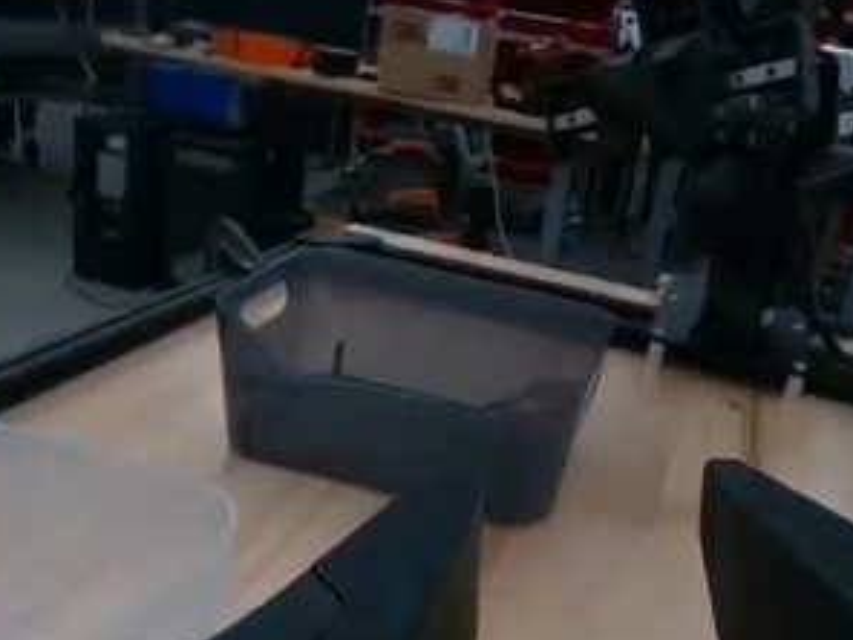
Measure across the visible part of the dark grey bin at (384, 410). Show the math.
Actual span ≈ 18.4 cm
Edges: (219, 330), (577, 421)
Span in the image = √((577 − 219)² + (421 − 330)²) = 369 px
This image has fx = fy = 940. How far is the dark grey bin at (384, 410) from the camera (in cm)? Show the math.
Distance = focal length × actual span ÷ span in the image = 940 × 18.4 ÷ 369 = 46.9 cm
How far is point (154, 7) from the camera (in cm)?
343.5
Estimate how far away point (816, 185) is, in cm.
67.9
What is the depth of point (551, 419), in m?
0.442
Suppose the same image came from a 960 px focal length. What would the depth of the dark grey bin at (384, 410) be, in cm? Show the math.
Distance = focal length × actual span ÷ span in the image = 960 × 18.4 ÷ 369 = 47.9 cm
